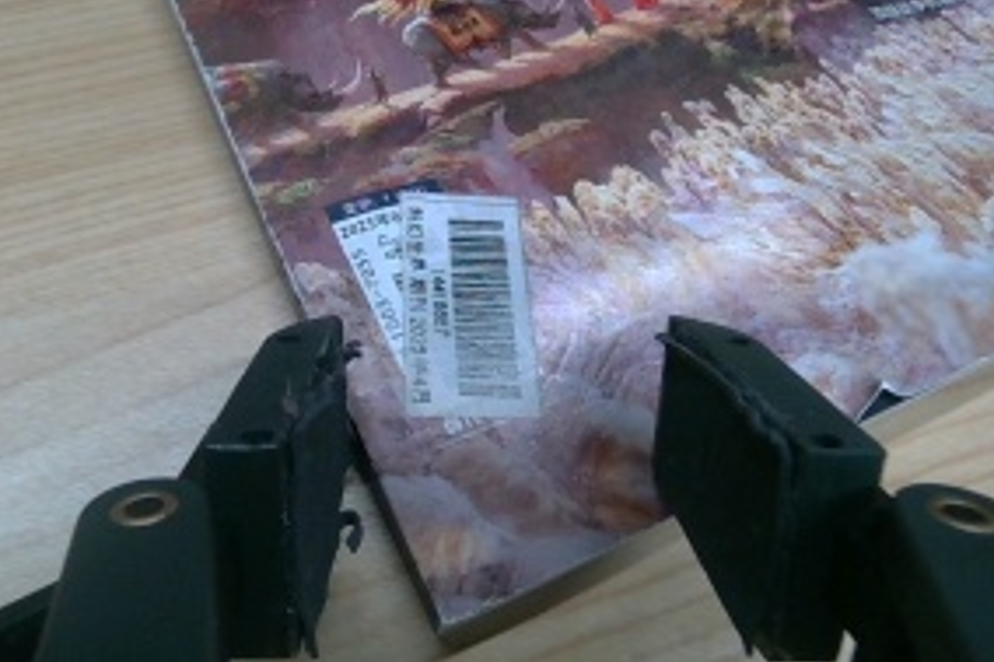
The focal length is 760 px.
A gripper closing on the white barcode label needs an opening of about 1.7 centimetres.
